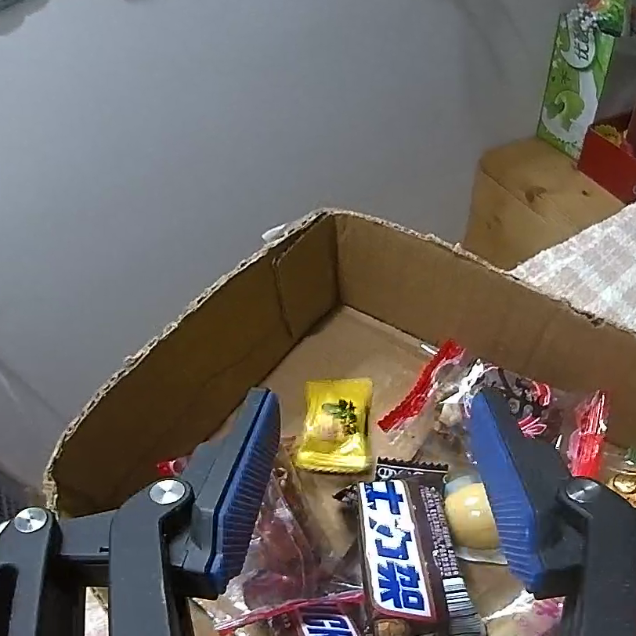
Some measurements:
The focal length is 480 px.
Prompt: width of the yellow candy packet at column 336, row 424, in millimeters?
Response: 26 mm.

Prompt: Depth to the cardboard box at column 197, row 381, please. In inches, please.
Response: 6.9 in.

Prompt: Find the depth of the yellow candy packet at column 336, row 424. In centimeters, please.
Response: 18.2 cm.

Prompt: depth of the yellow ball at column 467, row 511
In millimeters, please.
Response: 156 mm.

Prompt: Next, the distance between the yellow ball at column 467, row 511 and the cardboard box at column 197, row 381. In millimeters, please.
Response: 113 mm.

